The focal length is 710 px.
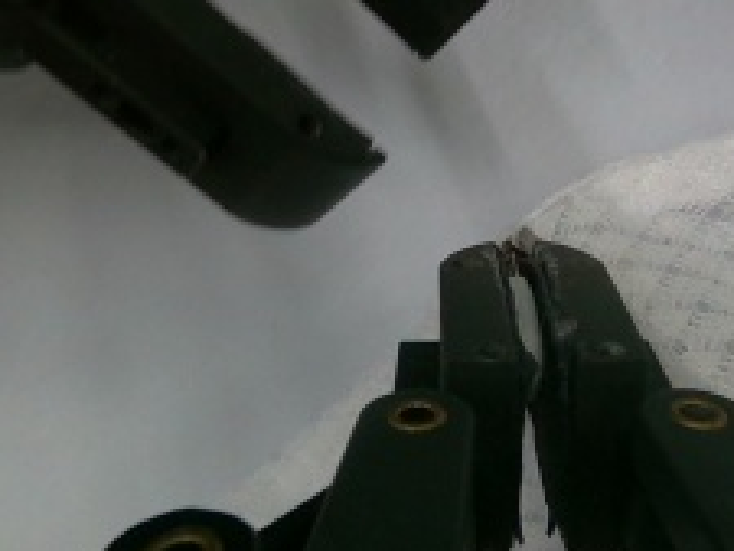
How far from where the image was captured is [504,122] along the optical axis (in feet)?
0.511

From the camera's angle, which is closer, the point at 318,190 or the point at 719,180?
the point at 318,190

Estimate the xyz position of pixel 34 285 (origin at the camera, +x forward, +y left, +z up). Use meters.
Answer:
(0.191, 0.082, -0.003)

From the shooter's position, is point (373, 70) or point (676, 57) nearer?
point (676, 57)

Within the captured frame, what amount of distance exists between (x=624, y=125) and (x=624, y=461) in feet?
0.303

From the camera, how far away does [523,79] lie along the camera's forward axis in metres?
0.158

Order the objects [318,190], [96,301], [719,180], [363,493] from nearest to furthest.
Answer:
[363,493] < [318,190] < [719,180] < [96,301]

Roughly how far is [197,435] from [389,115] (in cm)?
8.3

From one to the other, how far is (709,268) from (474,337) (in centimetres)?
5.5

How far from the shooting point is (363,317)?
14.9 centimetres

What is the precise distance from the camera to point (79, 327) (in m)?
0.179

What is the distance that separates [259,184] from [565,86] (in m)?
0.085

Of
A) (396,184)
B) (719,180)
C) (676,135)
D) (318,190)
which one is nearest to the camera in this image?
(318,190)

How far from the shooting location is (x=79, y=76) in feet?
0.313

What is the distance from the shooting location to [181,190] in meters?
0.185

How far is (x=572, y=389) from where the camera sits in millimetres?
71

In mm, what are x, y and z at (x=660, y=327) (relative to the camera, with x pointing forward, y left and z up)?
(105, -46, -8)

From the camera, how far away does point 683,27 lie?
0.484ft

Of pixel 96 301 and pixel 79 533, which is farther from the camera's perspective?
pixel 96 301

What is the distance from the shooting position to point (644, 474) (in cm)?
6.5

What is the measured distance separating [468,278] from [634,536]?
3.6cm

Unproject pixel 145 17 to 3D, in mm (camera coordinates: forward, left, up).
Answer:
(87, 25, 30)
